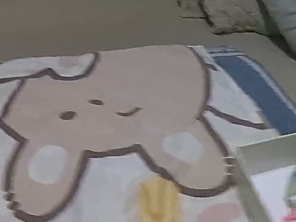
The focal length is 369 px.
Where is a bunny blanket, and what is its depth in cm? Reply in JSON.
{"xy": [104, 103], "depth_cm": 52.2}
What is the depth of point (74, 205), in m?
0.378
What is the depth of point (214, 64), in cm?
61.8
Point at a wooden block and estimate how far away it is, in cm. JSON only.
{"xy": [159, 221], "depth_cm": 35.6}
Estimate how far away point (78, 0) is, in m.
0.855
